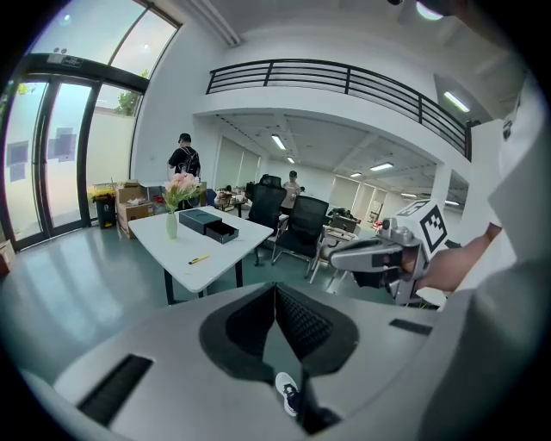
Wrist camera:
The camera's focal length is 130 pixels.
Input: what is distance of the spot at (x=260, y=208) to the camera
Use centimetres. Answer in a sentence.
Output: Seen from the camera, the spot at (x=260, y=208) lies at a depth of 194.3 cm.
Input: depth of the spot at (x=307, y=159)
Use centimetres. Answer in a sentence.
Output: The camera is separated from the spot at (x=307, y=159) by 462.7 cm.
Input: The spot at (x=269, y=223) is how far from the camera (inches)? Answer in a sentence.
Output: The spot at (x=269, y=223) sits 71.3 in from the camera.
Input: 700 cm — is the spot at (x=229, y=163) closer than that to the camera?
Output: yes
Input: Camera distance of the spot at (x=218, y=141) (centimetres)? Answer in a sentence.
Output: From the viewpoint of this photo, the spot at (x=218, y=141) is 347.4 cm away.
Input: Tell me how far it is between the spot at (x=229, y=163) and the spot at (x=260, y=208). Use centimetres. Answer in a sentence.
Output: From the spot at (x=229, y=163) to the spot at (x=260, y=208) it is 335.3 cm.
